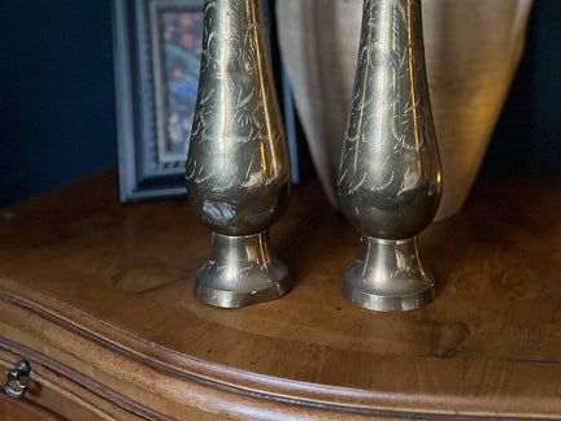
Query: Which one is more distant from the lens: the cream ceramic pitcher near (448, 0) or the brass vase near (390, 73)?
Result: The cream ceramic pitcher
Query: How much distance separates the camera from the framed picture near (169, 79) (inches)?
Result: 30.5 inches
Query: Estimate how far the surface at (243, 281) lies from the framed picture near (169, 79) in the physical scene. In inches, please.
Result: 9.3 inches
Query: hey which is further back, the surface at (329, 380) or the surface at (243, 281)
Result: The surface at (243, 281)
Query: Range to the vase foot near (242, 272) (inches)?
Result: 23.3 inches
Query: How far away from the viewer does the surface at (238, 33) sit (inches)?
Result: 22.9 inches
